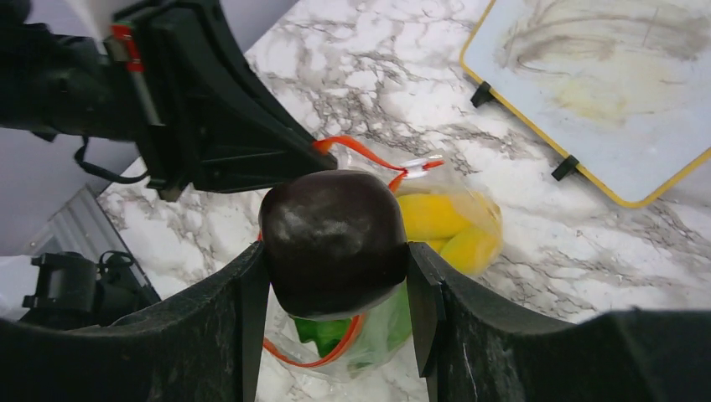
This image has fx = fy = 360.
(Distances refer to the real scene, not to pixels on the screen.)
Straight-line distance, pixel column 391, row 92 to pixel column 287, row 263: 19 inches.
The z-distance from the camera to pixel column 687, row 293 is 14 inches.
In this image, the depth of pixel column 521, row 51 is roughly 17 inches.
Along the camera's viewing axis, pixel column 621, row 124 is 14 inches out.
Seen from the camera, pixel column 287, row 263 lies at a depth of 5 inches.
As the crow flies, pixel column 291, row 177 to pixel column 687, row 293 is 16 inches.
